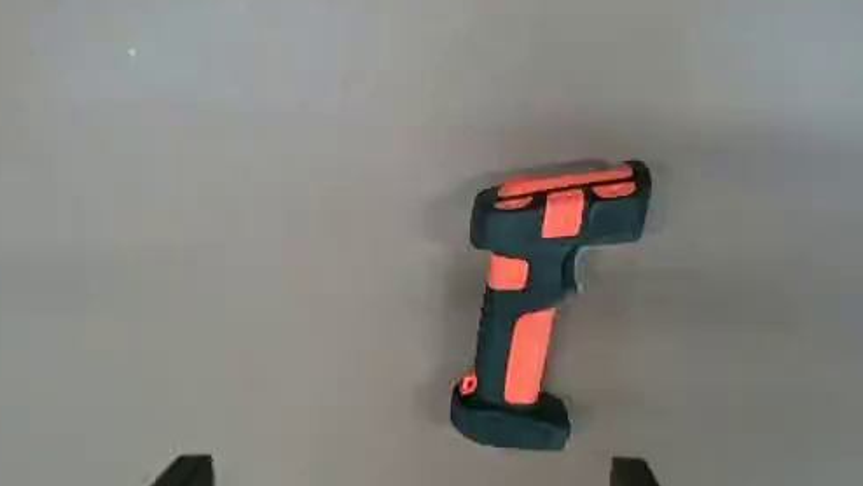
Exercise: find the lateral displacement from the fingertips to the handheld scanner at x=528, y=308. [metres] Positive means right.

0.050

How far is it, along the gripper's heading, from the fingertips to the handheld scanner at x=528, y=308? [metres]

0.257

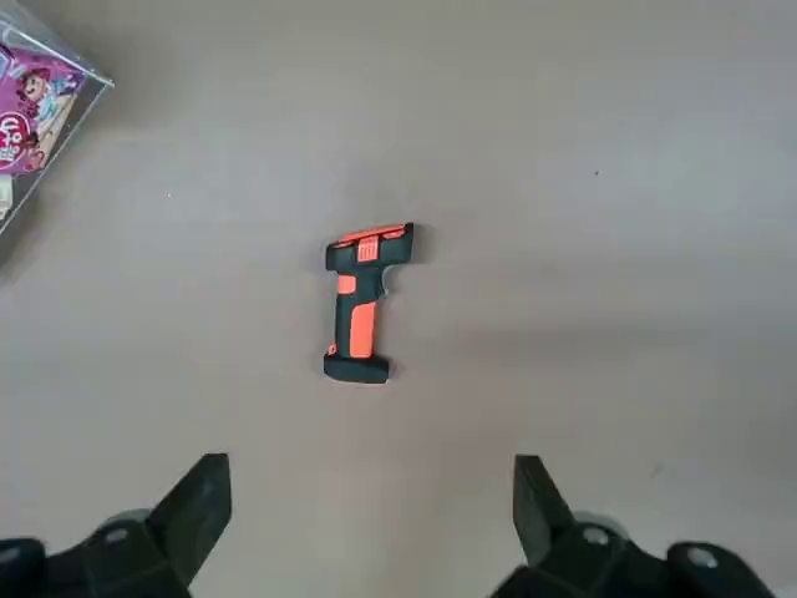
Exercise: find the lateral displacement from the fingertips to the black-and-orange scanner at x=361, y=304. [metres] Use signs: + is right.

-0.043

How far is it, along the gripper's heading, from the fingertips to the black-and-orange scanner at x=361, y=304? [metres]

0.396

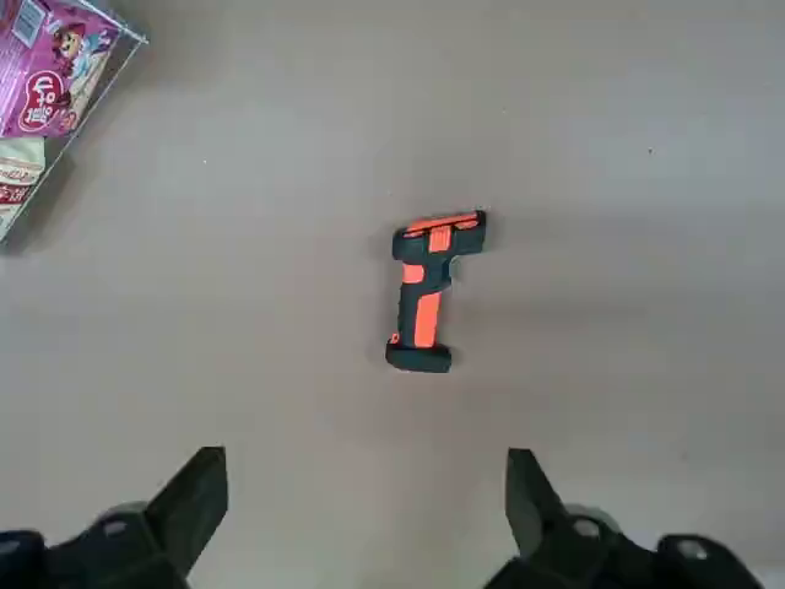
Exercise: find the lateral displacement from the fingertips to the black-and-orange scanner at x=428, y=291. [metres] Positive means right.

0.040

How far is it, along the gripper's heading, from the fingertips to the black-and-orange scanner at x=428, y=291? [metres]

0.381

